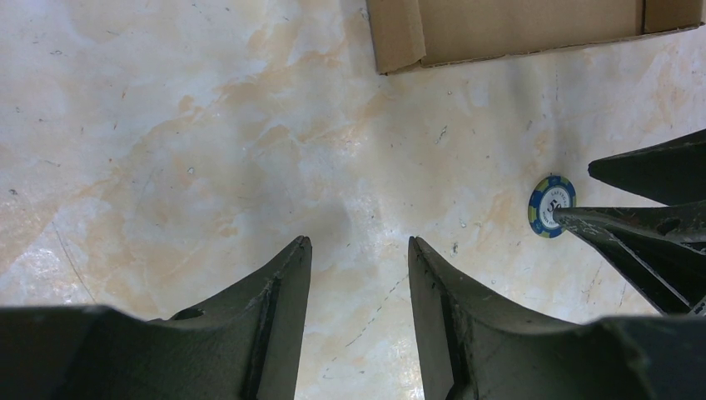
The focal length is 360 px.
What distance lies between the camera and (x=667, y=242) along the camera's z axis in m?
0.160

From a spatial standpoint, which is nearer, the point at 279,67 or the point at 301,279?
the point at 301,279

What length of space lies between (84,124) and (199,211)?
0.050m

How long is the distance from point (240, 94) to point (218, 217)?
0.169ft

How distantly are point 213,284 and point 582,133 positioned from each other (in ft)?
0.765

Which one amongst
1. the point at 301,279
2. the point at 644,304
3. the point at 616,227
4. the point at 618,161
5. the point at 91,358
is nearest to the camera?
the point at 91,358

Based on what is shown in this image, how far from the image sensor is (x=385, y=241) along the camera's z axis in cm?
18.4

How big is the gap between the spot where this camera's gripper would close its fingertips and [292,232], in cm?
3.4

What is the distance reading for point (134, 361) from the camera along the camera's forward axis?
0.126ft

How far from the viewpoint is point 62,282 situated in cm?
13.3

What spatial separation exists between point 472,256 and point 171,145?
16.4 centimetres

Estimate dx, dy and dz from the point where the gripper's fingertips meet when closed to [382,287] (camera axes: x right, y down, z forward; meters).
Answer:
(0.012, 0.026, 0.039)

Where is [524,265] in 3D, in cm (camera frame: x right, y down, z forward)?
(10.4, 4.1, 22.7)

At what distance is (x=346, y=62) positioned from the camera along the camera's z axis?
162 mm

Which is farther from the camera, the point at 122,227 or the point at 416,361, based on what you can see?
the point at 416,361

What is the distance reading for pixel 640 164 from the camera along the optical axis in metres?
0.191

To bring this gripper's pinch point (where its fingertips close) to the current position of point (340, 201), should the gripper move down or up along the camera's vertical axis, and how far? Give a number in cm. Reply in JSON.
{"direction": "up", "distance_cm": 1.9}

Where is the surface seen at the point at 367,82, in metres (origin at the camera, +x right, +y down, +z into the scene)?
(0.004, -0.055, 0.168)

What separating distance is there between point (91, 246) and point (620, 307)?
0.341m

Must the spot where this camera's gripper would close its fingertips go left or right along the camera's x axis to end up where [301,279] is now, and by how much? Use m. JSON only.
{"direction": "left", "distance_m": 0.019}

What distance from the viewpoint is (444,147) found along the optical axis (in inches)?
7.47

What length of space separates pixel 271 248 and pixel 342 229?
0.034 m

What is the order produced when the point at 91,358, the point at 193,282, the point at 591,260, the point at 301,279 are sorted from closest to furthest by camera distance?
the point at 91,358 → the point at 301,279 → the point at 193,282 → the point at 591,260

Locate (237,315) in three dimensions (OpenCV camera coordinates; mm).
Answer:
(-24, 23, 71)

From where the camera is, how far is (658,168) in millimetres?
185

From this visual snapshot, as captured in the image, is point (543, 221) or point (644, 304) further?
point (644, 304)

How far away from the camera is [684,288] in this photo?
0.526ft
